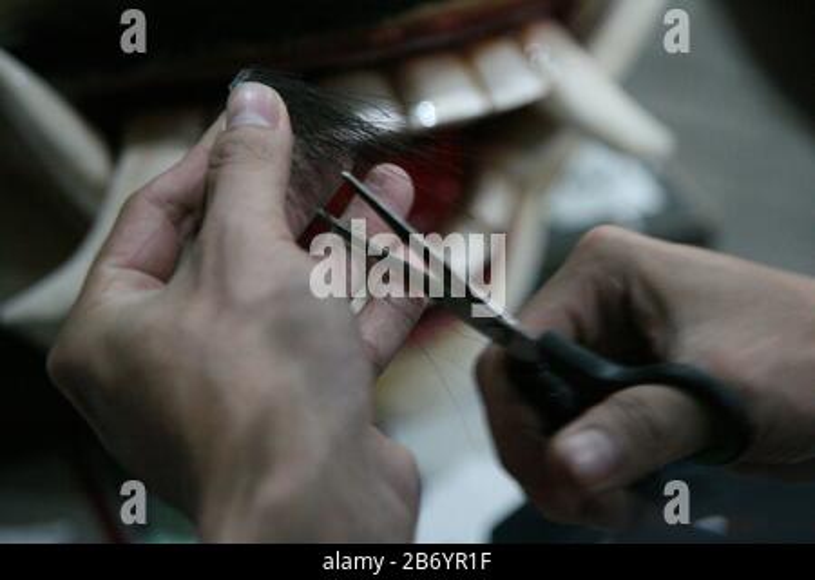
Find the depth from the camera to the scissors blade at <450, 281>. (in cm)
48.3 centimeters.
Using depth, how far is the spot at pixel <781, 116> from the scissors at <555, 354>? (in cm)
48.9 centimeters.
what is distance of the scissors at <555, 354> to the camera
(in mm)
483 millimeters.
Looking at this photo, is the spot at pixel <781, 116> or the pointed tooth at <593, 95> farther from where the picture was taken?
The spot at pixel <781, 116>.
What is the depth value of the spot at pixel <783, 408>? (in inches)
20.5 inches.
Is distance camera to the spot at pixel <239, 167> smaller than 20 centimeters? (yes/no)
No.
